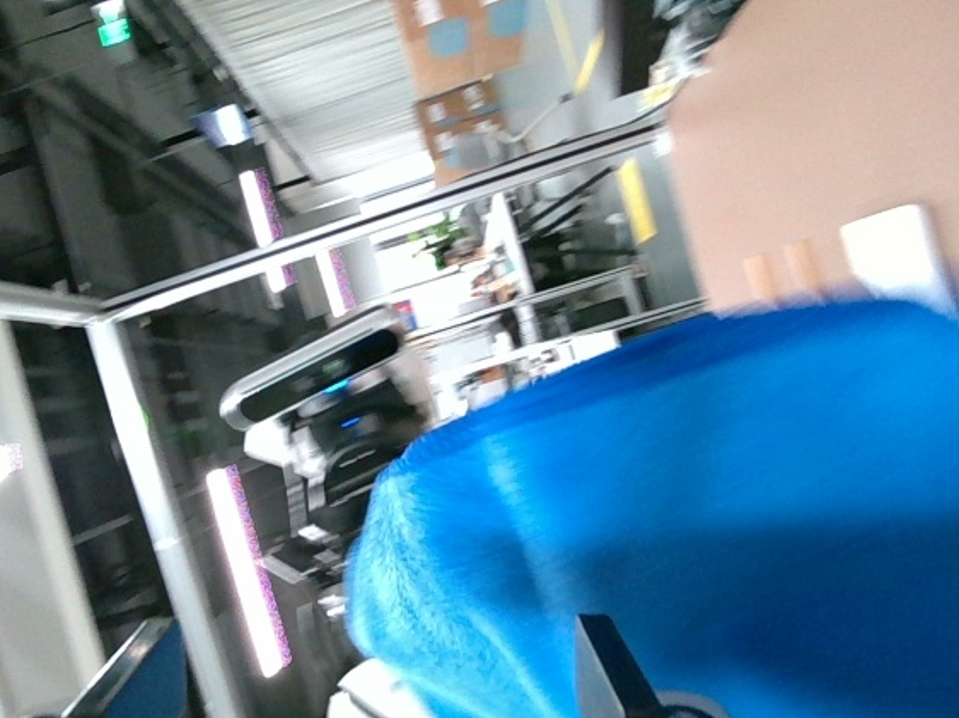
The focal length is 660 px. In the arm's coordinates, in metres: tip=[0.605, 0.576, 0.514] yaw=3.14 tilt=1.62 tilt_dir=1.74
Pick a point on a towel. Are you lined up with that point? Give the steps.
Towel: at (758, 488)
Where the gripper would land, going straight down: (563, 579)
Gap right in the image ≈ -0.012 m (measured parallel to the ground, though from here the point appears right of the landing spot)
Gap up in the image ≈ 0.002 m
Image right, in the arm's axes = (cos(yaw), sin(yaw)) = (cos(3.14), sin(3.14)) = (-1.000, 0.002)
Image up, in the arm's axes = (-sin(yaw), cos(yaw)) = (-0.002, -1.000)
Move = gap right × image right + gap up × image up = -0.012 × (-1.000, 0.002) + 0.002 × (-0.002, -1.000) = (0.012, -0.002) m
Target = tip + move = (0.605, 0.576) + (0.012, -0.002) = (0.617, 0.574) m
Distance to move = √(0.012² + (-0.002)²) = 0.012 m
Lined up (within 0.02 m)? 0.012 < 0.02, so yes
